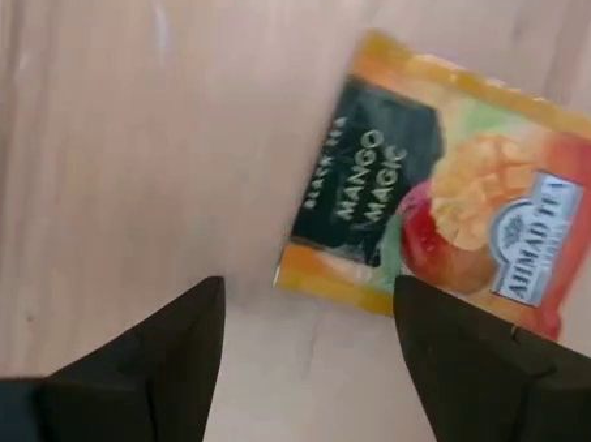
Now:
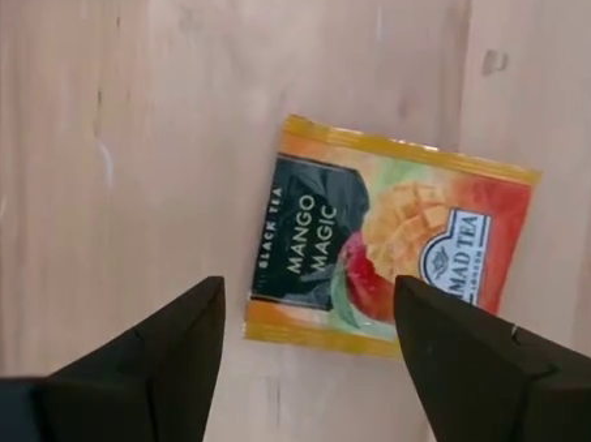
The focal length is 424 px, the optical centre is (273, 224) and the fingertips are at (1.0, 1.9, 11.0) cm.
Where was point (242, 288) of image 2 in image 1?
[281, 229]
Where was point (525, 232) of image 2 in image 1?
out of view
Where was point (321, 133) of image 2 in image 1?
[402, 59]
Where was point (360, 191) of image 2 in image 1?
[436, 134]
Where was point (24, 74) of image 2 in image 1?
out of view
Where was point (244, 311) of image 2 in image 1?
[279, 256]
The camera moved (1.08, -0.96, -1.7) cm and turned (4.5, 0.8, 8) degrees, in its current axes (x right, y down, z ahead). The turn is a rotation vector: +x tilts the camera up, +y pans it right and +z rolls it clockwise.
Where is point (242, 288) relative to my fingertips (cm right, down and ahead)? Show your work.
In image 1: (281, 229)
Lens distortion: small
Corrected for the turn = (281, 229) rotated by (-4.5, -0.8, -8) degrees = (278, 262)
Shift in x = 278 - 242 = 36 px
Pixels from centre = 278 - 273 = 5 px
Depth = (focal length * move right - pixels from centre * move ahead) / shift = (424 * 1.08 - 5 * (-1.7)) / 36 = (457.92 - (-8.5)) / 36 = 466.42 / 36 = 13.0 cm
Right of the camera = (x - centre x) * depth / focal length = (242 - 273) * 13.0 / 424 = -1.0 cm
Down from the camera = (y - centre y) * depth / focal length = (288 - 224) * 13.0 / 424 = 2.0 cm
From the fingertips = (right, down, depth) - fingertips = (-1.0, 2.0, 13.0) - (1.0, 1.9, 11.0) = (-2.0, 0.1, 2.0) cm
Between the fingers? no
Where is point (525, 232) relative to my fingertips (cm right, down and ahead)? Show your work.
In image 1: out of view, so can't triangulate
Estimated depth ~ 13.5 cm
Right of the camera = (x - centre x) * depth / focal length = (525 - 273) * 13.5 / 424 = 8.0 cm
Down from the camera = (y - centre y) * depth / focal length = (232 - 224) * 13.5 / 424 = 0.3 cm
From the fingertips = (right, down, depth) - fingertips = (8.0, 0.3, 13.5) - (1.0, 1.9, 11.0) = (7.0, -1.6, 2.5) cm
Between the fingers? no
